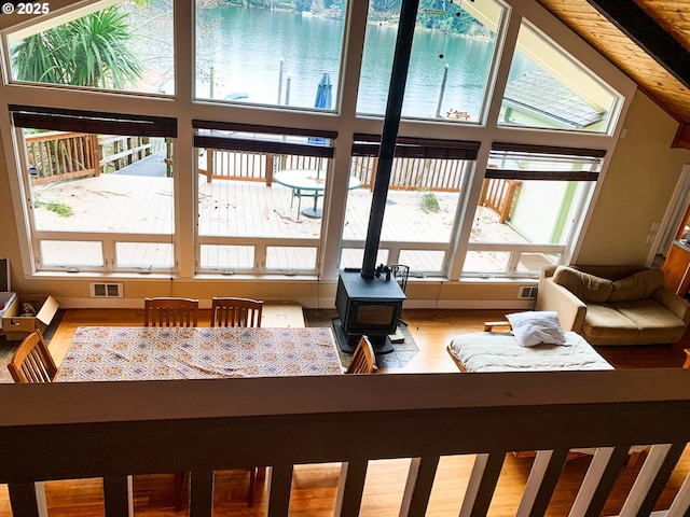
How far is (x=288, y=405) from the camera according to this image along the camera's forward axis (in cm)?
55

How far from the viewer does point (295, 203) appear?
539cm

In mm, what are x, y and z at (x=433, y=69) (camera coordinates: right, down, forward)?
(899, -1913, 5121)

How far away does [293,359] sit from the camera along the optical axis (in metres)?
3.37

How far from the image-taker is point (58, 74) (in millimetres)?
4414

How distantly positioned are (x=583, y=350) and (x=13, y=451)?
486 cm

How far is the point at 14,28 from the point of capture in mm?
4188

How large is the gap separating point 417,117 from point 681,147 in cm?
313

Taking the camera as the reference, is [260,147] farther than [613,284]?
No

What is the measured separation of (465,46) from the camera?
5094 mm

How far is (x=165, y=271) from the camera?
5.29 meters

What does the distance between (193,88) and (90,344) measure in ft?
8.33

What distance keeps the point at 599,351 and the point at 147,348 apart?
4.64m

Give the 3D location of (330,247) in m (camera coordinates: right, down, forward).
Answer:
(-0.16, -0.12, 5.50)

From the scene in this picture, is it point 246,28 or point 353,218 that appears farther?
point 353,218

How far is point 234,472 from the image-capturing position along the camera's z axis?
3398 millimetres

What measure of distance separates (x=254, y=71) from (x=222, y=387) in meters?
4.69

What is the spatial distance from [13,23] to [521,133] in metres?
4.81

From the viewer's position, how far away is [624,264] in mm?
6410

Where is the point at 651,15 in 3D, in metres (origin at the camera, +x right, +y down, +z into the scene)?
(2.45, -1.94, 4.04)
